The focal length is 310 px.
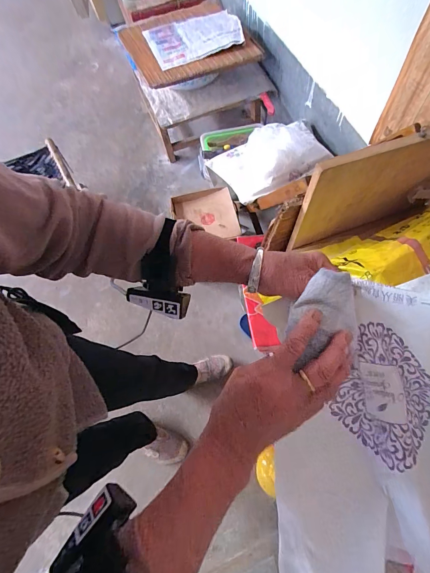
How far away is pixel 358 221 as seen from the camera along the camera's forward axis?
2.135ft

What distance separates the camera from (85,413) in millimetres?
470

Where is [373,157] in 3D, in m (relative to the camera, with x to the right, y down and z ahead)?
(0.240, -0.197, 0.427)

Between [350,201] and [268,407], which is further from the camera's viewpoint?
[350,201]

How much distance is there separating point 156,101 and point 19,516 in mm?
1371

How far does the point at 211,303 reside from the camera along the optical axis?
126.0 cm

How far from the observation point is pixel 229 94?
1.252 m

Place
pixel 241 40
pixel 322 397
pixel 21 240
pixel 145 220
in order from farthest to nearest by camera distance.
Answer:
pixel 241 40 > pixel 145 220 > pixel 322 397 > pixel 21 240

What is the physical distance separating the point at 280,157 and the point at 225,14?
0.751 meters

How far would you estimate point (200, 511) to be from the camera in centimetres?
26.8

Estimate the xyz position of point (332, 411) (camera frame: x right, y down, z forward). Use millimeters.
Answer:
(141, 145, 356)

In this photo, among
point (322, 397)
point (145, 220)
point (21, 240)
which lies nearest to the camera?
point (21, 240)

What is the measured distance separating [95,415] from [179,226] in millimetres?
317

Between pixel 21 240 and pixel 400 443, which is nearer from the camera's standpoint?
pixel 21 240

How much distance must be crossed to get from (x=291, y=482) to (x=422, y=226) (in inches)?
17.63

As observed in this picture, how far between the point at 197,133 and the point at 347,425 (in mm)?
1471

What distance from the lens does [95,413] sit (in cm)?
48.1

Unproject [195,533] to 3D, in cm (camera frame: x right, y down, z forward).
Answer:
(-1.3, 19.8, 26.4)

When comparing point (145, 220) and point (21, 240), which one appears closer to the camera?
point (21, 240)

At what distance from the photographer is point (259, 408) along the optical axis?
27.7cm

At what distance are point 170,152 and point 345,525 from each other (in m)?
1.568

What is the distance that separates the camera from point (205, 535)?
0.270m

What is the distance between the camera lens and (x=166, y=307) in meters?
0.373
